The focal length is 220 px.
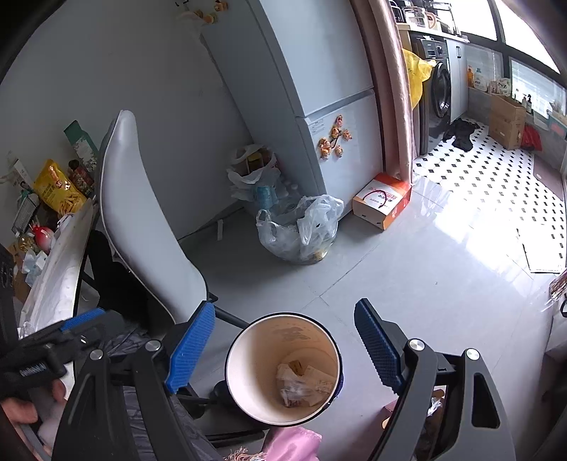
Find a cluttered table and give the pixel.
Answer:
(60,255)

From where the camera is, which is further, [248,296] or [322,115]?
[248,296]

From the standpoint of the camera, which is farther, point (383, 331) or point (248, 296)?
point (248, 296)

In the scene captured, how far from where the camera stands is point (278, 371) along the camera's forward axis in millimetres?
556

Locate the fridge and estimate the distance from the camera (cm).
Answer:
[301, 78], 55.9 cm

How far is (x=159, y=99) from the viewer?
2.445ft

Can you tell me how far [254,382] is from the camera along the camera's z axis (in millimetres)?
457

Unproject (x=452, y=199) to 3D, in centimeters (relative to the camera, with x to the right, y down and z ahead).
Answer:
(94.0, -24.2, 92.4)

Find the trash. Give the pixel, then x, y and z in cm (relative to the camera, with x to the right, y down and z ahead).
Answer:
[301, 385], at (5.0, 39.3, 50.9)

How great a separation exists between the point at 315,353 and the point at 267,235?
53.5cm

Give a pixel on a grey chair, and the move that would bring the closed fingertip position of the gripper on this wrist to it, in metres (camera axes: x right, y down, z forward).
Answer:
[142,227], offset (-0.264, -0.065, 0.214)

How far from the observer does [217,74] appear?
2.649 ft

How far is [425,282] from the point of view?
741 mm

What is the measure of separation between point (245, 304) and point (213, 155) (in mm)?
795

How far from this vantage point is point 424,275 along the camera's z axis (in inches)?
29.99

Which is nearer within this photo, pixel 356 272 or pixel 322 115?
pixel 322 115

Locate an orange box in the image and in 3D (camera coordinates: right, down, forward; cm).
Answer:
(383, 200), at (46.8, -19.8, 93.6)

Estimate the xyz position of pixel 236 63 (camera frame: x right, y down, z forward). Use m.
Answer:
(-0.194, -0.744, 0.659)

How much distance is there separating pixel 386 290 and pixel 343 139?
63.8 centimetres

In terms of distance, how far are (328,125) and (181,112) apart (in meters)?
0.715

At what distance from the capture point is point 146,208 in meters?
0.368

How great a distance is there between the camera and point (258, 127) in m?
0.962
